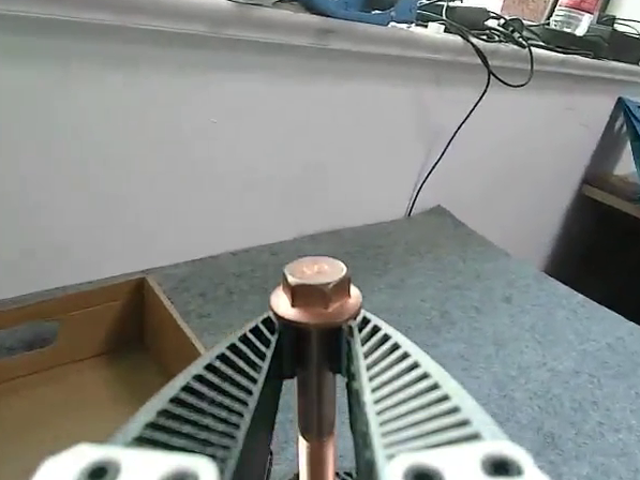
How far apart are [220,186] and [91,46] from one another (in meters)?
0.188

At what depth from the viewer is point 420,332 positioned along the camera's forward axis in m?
0.502

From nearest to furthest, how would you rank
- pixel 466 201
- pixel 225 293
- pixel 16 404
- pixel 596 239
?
1. pixel 16 404
2. pixel 225 293
3. pixel 466 201
4. pixel 596 239

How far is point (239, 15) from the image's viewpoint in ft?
1.449

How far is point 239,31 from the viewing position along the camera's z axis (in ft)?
1.489

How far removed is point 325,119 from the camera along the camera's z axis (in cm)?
57.8

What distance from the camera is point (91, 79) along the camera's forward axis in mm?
402

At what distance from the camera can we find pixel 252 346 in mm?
111

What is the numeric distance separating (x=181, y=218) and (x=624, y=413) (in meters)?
0.481

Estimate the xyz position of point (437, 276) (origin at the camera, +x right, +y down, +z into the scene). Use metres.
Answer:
(0.148, 0.046, 0.611)

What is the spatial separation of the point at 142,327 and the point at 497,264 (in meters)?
0.484

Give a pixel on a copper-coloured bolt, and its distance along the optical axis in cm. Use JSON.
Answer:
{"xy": [316, 291], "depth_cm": 11.3}

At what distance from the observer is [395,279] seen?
1.919 feet

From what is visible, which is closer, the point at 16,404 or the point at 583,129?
the point at 16,404

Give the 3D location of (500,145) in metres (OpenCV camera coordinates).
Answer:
(0.305, -0.161, 0.826)

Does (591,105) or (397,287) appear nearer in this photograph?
(397,287)

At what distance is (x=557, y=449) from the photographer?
408mm

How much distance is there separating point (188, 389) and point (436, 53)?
61.5 cm
